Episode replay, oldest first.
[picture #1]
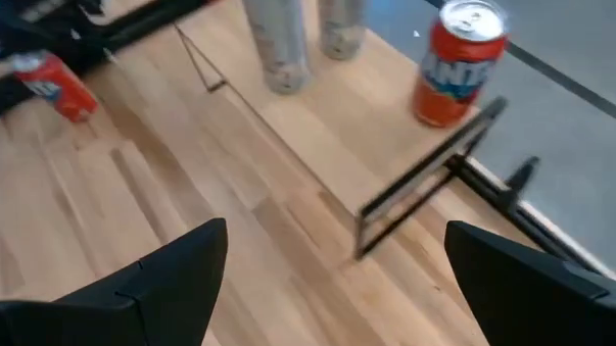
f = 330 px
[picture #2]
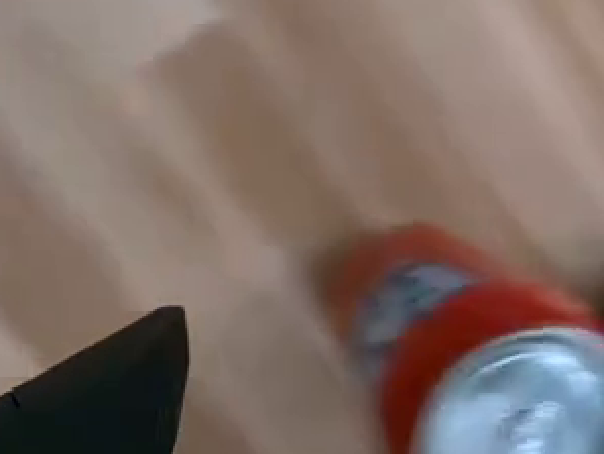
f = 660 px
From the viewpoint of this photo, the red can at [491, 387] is 5.5 inches away.
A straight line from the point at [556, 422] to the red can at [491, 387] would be 0.7 inches long.
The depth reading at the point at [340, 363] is 10.7 inches.
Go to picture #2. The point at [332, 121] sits 10.1 inches from the camera.
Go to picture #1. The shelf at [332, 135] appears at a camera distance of 15.0 inches.
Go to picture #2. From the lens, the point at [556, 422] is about 5.6 inches away.
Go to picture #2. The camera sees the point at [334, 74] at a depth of 10.0 inches.
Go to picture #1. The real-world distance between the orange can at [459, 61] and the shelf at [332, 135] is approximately 6.0 inches.
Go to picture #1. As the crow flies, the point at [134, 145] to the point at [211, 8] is 10.5 inches.
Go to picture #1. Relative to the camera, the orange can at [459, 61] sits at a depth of 10.9 inches.
